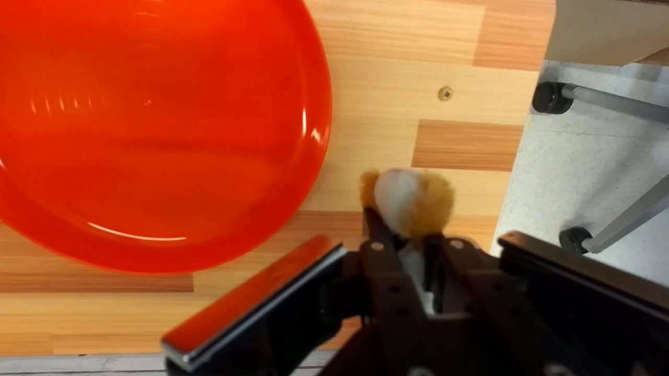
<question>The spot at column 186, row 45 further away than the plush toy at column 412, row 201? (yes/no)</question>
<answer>Yes.</answer>
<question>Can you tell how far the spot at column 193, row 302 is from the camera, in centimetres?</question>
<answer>Approx. 24.0 centimetres.</answer>
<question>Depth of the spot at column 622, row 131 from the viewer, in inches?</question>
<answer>Approx. 32.5 inches.</answer>
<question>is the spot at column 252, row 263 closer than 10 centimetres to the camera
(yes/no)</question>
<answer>No.</answer>
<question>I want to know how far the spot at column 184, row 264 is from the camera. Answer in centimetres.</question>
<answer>Approx. 21.5 centimetres.</answer>
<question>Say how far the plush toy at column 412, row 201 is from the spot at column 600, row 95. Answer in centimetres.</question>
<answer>Approx. 77.5 centimetres.</answer>
